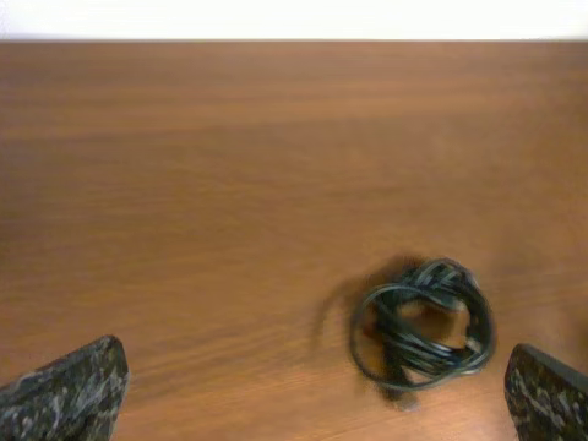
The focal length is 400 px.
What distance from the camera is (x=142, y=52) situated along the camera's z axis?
18.32 inches

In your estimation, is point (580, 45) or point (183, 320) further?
point (580, 45)

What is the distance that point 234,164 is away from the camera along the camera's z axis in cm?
42.1

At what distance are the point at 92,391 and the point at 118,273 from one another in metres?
0.292

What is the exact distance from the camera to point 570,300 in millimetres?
416

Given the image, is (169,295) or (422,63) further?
(422,63)

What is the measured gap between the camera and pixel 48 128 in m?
0.404

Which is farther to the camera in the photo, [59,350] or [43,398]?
[59,350]

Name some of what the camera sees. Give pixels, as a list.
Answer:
- cables (423, 325)

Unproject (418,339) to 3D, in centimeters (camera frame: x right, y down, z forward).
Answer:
(10.7, 10.3, 33.4)

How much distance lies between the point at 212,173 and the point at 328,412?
25.0cm

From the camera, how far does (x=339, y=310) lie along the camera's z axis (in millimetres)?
370

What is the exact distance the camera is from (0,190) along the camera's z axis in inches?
14.53

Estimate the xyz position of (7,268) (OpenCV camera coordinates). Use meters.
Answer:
(-0.233, 0.040, 0.341)

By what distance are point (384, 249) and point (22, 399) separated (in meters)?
0.367

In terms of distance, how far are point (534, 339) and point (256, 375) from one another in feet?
0.931

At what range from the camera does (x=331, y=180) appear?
433mm

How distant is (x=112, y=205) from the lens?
0.380m
